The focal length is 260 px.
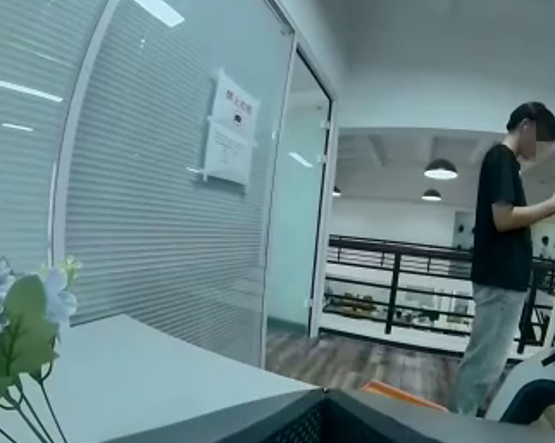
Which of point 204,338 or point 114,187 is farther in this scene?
point 204,338

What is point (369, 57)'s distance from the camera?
243.6 cm

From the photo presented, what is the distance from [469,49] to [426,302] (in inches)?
109.35

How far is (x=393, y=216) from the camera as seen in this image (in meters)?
3.695

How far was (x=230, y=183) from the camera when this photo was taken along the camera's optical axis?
1.271m

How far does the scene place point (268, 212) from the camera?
62.03 inches

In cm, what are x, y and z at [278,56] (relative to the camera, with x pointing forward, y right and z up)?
(149.8, -2.6, 101.2)

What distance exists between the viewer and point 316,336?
2441mm

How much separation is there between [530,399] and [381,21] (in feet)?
11.091

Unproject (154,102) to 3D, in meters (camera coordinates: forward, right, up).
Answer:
(0.877, -0.437, 0.416)

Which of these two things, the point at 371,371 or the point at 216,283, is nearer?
the point at 216,283

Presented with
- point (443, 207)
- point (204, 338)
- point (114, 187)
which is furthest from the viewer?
point (443, 207)

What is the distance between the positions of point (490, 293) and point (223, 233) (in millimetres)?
1252

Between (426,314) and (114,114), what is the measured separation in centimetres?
303.2

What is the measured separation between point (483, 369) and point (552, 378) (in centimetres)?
113.5

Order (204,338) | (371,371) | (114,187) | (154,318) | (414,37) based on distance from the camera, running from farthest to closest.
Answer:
(414,37), (371,371), (204,338), (154,318), (114,187)

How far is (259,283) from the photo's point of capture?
154.2 cm

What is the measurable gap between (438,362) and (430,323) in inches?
27.90

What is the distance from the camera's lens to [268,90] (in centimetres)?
145.3

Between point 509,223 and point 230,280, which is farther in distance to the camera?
point 230,280

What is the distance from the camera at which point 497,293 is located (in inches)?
32.59

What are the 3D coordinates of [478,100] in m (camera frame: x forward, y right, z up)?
(1.885, 1.784, 1.197)

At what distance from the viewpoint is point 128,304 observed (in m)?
0.831
